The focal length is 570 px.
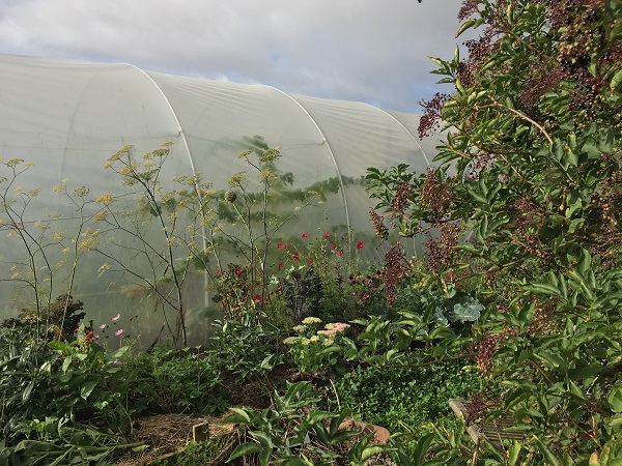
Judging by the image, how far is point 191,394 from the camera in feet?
12.7

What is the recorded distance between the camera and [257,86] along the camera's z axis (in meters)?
8.12

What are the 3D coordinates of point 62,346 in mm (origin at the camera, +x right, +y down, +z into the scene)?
(-1495, 684, 3424)

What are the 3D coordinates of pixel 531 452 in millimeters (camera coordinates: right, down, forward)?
(712, 709, 1838)

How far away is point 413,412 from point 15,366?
2.63 metres

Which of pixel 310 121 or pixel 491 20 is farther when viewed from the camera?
pixel 310 121

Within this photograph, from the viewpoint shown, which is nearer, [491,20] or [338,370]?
[491,20]

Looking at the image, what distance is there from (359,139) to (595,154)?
625 cm

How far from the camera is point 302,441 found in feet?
4.66

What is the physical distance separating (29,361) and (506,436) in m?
2.74

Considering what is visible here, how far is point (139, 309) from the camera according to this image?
16.9 ft

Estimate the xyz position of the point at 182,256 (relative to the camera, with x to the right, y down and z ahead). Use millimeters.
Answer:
(-1210, 220, 5371)

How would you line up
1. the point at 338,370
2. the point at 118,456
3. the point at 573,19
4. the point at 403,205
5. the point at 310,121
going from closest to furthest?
the point at 573,19 → the point at 403,205 → the point at 118,456 → the point at 338,370 → the point at 310,121

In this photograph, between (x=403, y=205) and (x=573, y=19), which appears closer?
(x=573, y=19)

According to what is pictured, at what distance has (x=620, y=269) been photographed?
1543 millimetres

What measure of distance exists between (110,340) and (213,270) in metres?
1.12

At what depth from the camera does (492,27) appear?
204cm

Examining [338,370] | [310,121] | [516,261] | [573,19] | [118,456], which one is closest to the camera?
[573,19]

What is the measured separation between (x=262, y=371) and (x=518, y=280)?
6.99ft

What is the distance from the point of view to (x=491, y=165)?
2199 millimetres

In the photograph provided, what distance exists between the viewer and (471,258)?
2.30 meters

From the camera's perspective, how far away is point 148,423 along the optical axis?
3578mm

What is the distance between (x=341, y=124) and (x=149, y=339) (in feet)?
13.2
